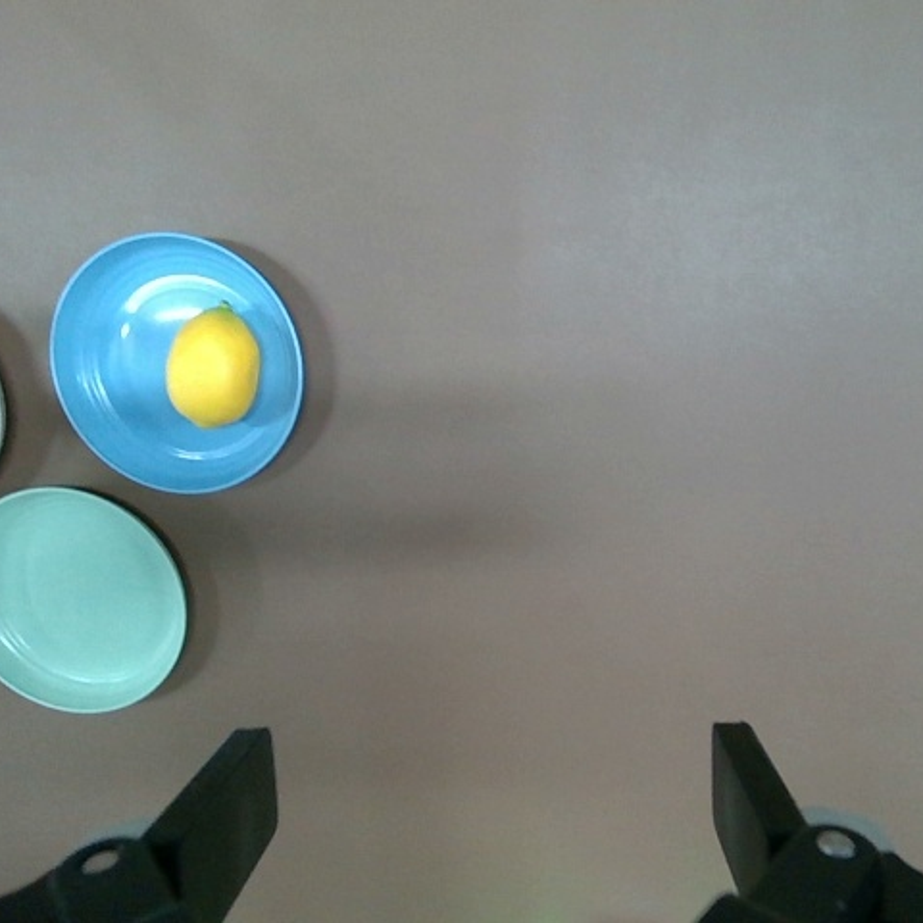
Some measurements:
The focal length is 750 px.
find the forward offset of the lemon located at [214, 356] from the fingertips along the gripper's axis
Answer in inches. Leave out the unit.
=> 14.7
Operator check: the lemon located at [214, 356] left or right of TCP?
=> left
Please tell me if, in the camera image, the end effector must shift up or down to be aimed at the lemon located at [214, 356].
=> up
